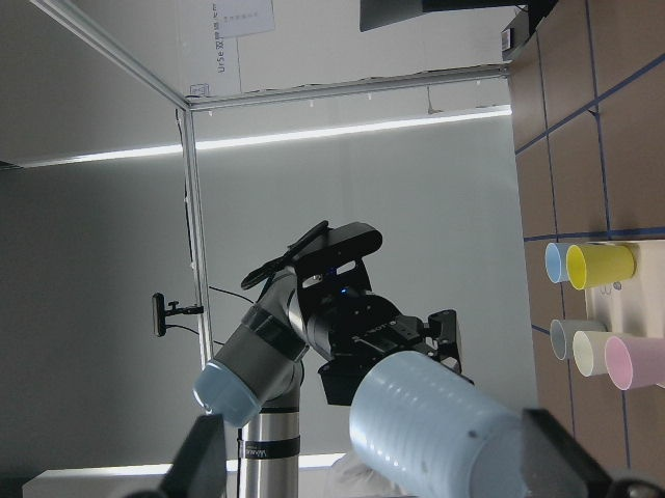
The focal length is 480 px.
viewer distance to the cup at x=594, y=265 = 779 mm
width across the cup at x=594, y=265 = 67 mm
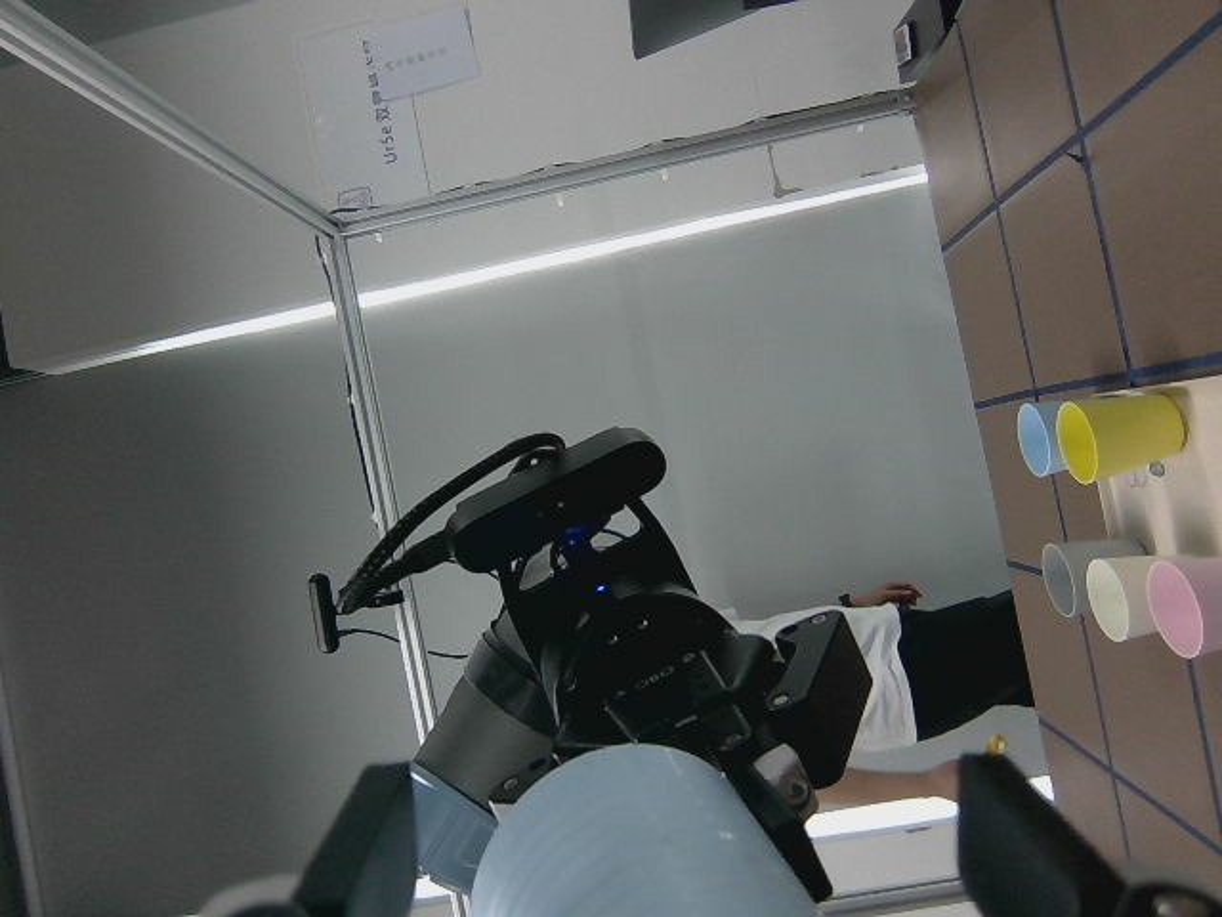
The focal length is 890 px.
viewer distance to the cup at x=1110, y=434 = 774 mm
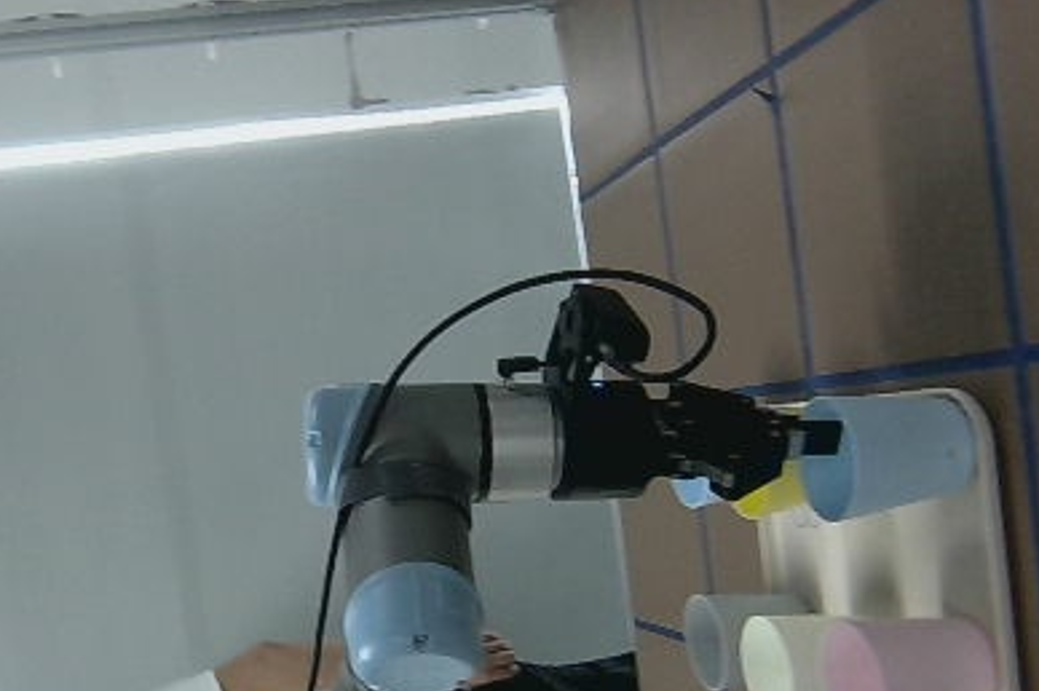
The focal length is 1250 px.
viewer distance to the cup at x=906, y=451 = 729 mm
